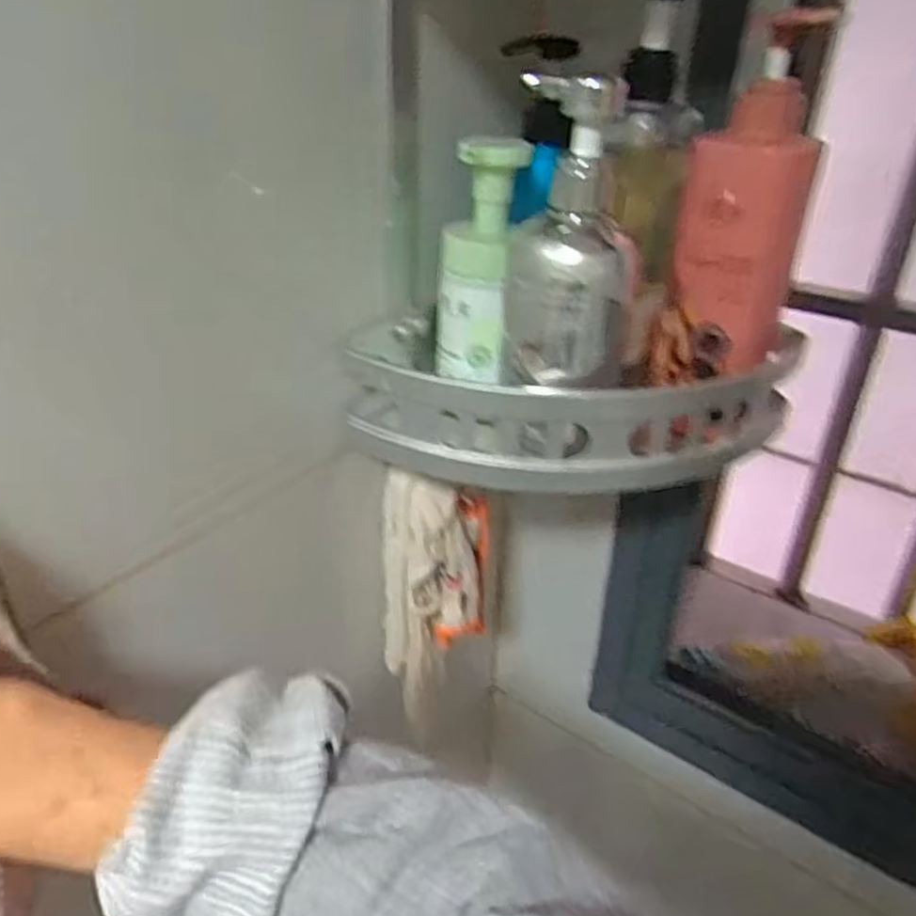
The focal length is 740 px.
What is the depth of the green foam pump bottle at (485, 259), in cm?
44.0
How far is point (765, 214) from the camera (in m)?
0.382
